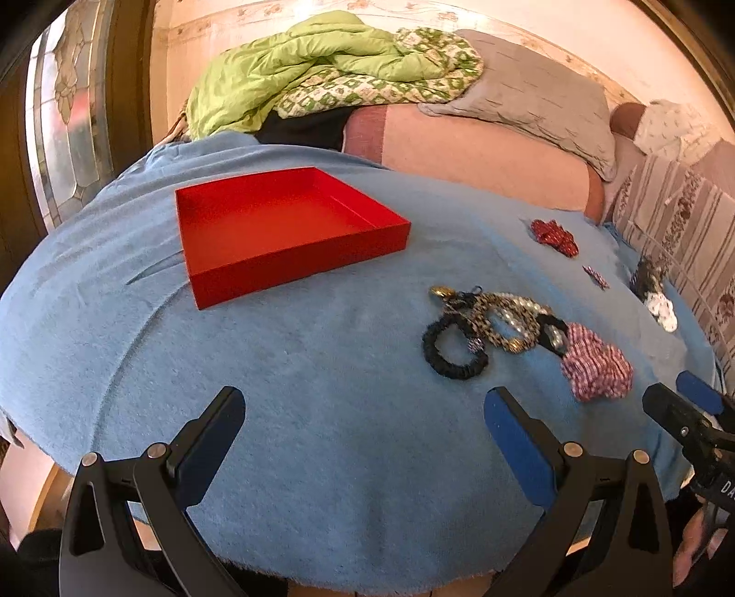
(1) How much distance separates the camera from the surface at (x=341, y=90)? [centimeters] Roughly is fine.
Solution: 55 centimeters
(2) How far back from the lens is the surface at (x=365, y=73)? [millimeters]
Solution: 544 millimeters
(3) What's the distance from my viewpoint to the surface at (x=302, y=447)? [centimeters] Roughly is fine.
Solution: 15 centimeters
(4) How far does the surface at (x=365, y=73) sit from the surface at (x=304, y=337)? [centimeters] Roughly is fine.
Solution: 71 centimeters
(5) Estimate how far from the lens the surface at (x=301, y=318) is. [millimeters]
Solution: 221 millimeters
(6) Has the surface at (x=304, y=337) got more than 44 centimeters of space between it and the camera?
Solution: No
